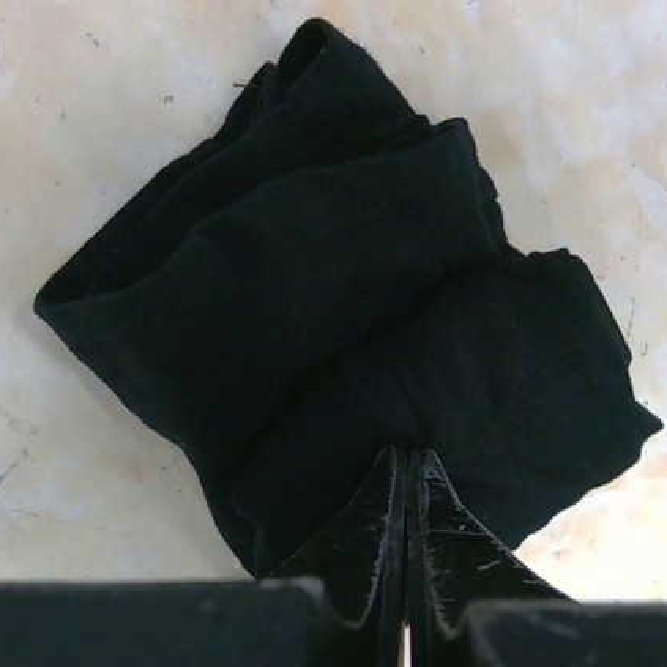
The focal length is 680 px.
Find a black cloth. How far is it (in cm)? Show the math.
Position in the image: (305, 308)
Edge pixels: (192, 150), (519, 541)
Size in the image = sqrt((519 - 192)^2 + (541 - 150)^2) = 510 px
Actual size: about 11.3 cm
Depth = focal length * actual size / size in the image = 680 * 11.3 / 510 = 15.1 cm
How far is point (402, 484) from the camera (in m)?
0.121
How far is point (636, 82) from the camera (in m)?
0.196
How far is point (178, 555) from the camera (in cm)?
15.4
